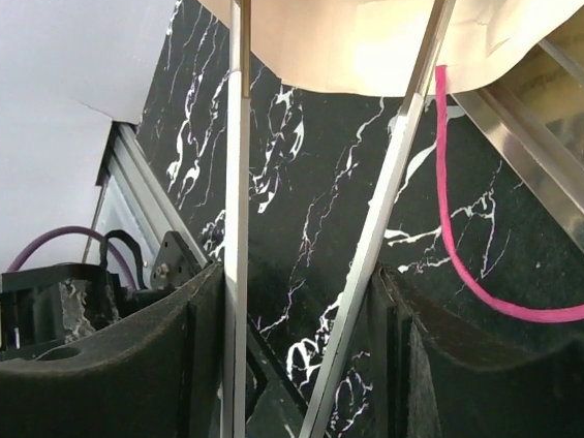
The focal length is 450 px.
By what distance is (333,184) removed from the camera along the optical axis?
287 mm

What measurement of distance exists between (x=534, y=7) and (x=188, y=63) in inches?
14.01

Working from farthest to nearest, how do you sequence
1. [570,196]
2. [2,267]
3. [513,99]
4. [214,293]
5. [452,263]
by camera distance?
[2,267] → [452,263] → [513,99] → [570,196] → [214,293]

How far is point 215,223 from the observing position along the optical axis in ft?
1.296

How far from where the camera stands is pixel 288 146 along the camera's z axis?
0.325m

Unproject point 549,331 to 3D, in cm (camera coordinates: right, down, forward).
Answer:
(10.9, 4.7, 18.1)

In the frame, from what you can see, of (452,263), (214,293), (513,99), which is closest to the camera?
(214,293)

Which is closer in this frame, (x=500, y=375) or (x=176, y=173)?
(x=500, y=375)

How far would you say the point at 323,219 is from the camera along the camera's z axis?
0.291 metres

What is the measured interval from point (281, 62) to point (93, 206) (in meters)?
0.538

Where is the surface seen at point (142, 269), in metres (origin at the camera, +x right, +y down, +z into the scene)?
(-0.157, 0.053, 0.485)

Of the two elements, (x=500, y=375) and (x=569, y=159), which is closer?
(x=500, y=375)

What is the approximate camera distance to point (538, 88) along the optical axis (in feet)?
0.620

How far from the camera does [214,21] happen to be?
1.383ft

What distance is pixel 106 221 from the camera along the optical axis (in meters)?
0.607

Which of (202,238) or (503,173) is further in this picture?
(202,238)

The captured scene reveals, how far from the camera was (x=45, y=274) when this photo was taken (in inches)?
12.28

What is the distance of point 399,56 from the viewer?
178 mm

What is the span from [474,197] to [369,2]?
3.99 inches

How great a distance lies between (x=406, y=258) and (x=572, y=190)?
0.089 metres

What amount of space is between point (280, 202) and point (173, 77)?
0.236m

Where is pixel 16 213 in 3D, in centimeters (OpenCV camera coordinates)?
(-35.0, -0.7, 59.2)

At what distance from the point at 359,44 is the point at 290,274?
17.5 cm
